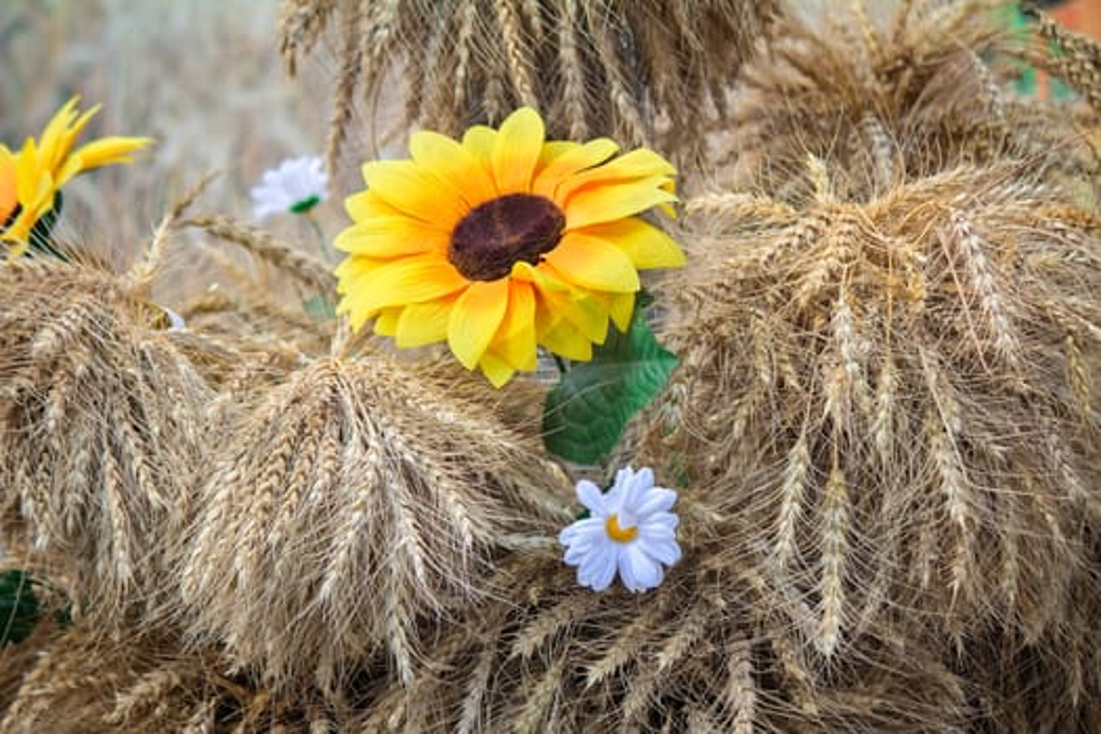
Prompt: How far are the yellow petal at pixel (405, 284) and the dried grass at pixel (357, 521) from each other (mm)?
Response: Straight line: 99 millimeters.

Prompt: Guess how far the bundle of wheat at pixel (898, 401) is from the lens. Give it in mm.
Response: I'd estimate 767 millimeters.

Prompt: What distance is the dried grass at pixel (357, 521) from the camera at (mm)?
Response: Close to 724 millimeters.

